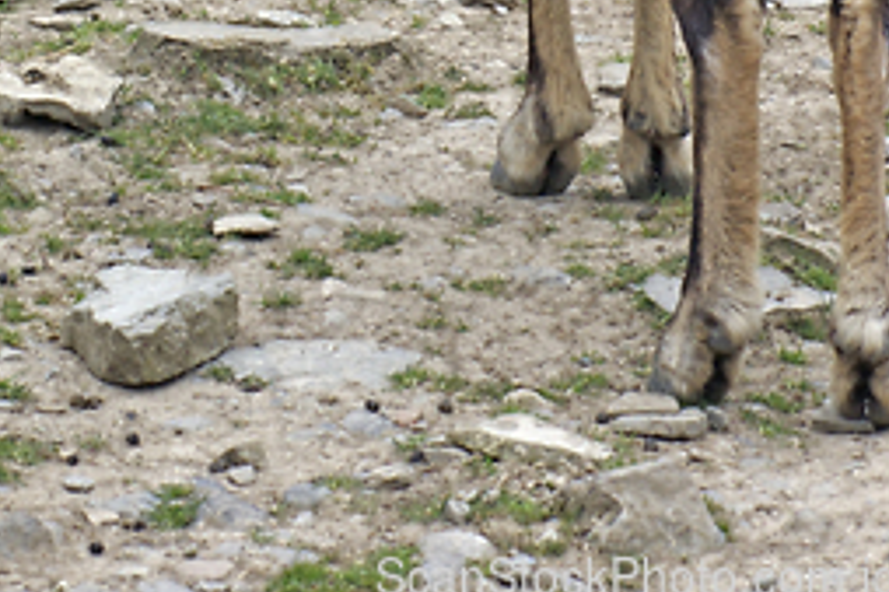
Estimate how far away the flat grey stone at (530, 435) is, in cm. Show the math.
Opposite edges: (451, 429), (612, 449)
Physical size ≈ 29.7 cm
Size in the image = √((612 - 451)² + (449 - 429)²) = 162 px
Focal length ≈ 4250 px
Distance from the camera = focal length · physical size / size in the image = 4250 · 29.7 / 162 = 779.2 cm
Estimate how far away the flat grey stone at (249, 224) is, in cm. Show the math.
Opposite edges: (211, 226), (278, 226)
Physical size ≈ 15.3 cm
Size in the image = 278 - 211 = 67 px
Distance from the camera = focal length · physical size / size in the image = 4250 · 15.3 / 67 = 970.5 cm
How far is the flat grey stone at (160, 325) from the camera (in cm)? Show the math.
Opposite edges: (62, 325), (238, 325)
Physical size ≈ 34.9 cm
Size in the image = 238 - 62 = 176 px
Distance from the camera = focal length · physical size / size in the image = 4250 · 34.9 / 176 = 842.8 cm
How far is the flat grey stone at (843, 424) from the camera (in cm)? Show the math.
Opposite edges: (815, 408), (870, 434)
Physical size ≈ 11.5 cm
Size in the image = √((870 - 815)² + (434 - 408)²) = 61 px
Distance from the camera = focal length · physical size / size in the image = 4250 · 11.5 / 61 = 801.2 cm
